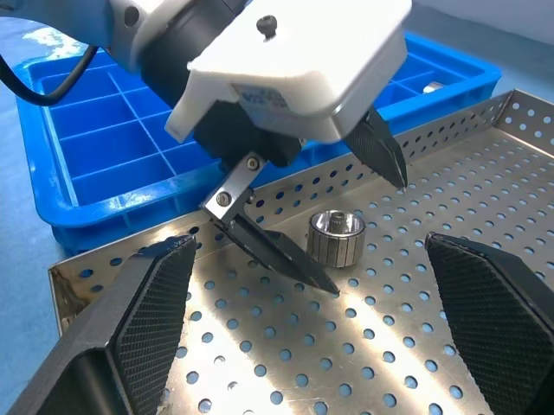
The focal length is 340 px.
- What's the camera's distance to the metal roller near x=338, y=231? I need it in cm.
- Roughly 21.3 cm from the viewpoint.
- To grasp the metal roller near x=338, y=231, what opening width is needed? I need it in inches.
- Something like 1.3 in.
